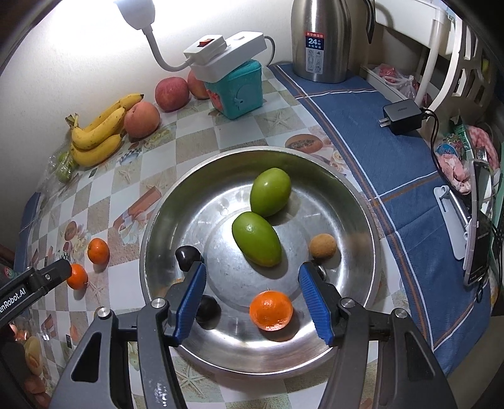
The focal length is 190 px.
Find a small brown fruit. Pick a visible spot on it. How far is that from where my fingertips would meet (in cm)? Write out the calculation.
Where the fingertips would meet: pixel (252, 269), depth ≈ 12.9 cm
Small brown fruit: pixel (323, 246), depth ≈ 16.9 cm
Ahead = object depth - fingertip depth = 16.9 - 12.9 = 4.0 cm
Right of the fingertips ≈ 6.6 cm
Down from the fingertips ≈ -0.9 cm
Distance = sqrt(ahead^2 + right^2 + down^2) = sqrt(4.0^2 + 6.6^2 + (-0.9)^2) = 7.8 cm
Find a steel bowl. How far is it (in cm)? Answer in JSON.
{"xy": [363, 220], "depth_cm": 16.3}
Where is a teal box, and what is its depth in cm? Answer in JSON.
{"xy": [236, 89], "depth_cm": 23.6}
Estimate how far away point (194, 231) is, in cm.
21.4
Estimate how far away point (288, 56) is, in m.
0.355
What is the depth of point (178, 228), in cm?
21.1
